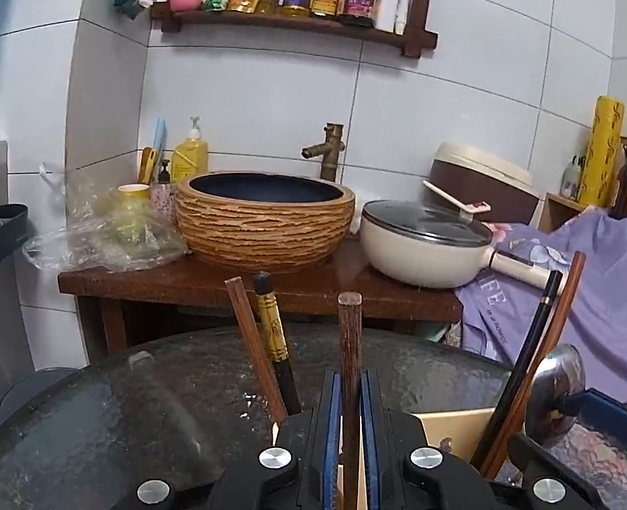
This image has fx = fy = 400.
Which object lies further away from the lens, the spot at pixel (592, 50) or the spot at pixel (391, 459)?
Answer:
The spot at pixel (592, 50) is further away.
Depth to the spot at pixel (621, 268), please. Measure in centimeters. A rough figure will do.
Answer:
75 cm from the camera.
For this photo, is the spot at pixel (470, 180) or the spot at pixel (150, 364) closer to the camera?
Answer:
The spot at pixel (150, 364), it seems.
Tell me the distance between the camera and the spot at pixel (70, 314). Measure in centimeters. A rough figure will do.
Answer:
I'd say 74 cm.
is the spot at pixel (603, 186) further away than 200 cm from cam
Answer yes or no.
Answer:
no
